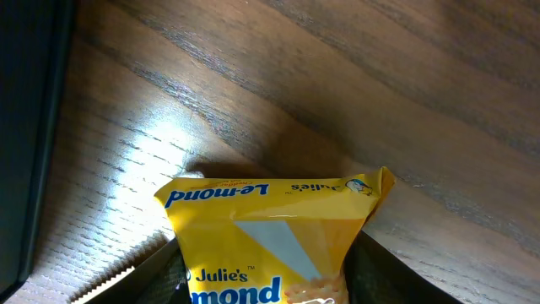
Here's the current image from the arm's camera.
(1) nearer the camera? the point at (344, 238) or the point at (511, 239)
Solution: The point at (344, 238)
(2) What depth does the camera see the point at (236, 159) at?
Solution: 95 millimeters
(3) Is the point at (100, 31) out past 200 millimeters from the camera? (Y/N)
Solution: N
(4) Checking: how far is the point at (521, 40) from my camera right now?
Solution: 80 millimeters
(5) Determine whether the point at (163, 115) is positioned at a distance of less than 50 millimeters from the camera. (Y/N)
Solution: N
